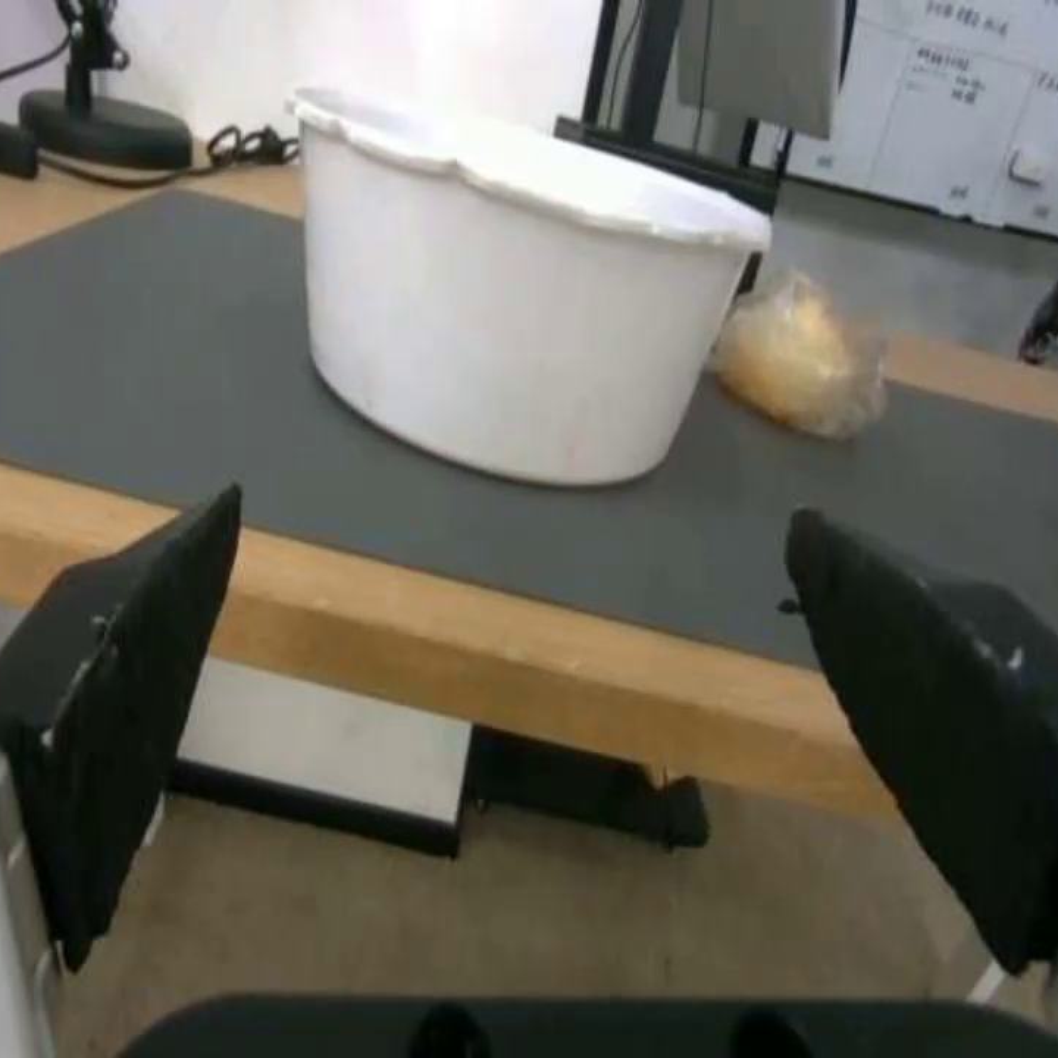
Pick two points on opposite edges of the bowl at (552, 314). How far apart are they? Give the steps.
Physical size ≈ 18.2 cm
Edge pixels: (304, 237), (704, 362)
Size in pixels = √((704 - 304)² + (362 - 237)²) = 419 px
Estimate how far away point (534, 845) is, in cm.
120.9
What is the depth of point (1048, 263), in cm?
276.6
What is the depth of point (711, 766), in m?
0.239
